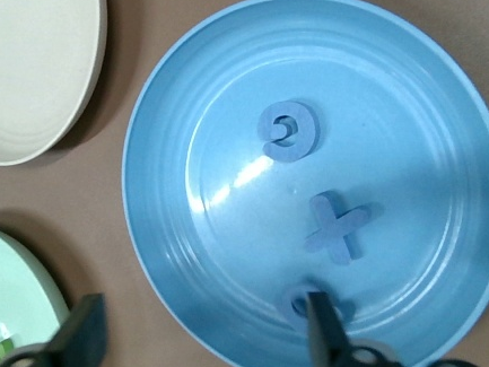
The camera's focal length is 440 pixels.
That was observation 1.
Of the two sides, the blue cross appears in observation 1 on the right.
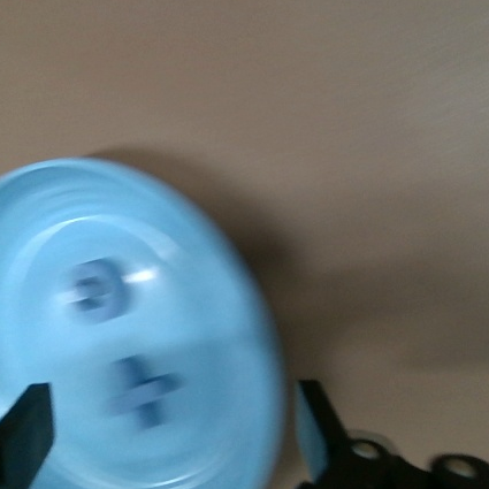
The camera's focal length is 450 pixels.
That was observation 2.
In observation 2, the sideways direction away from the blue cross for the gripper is right.
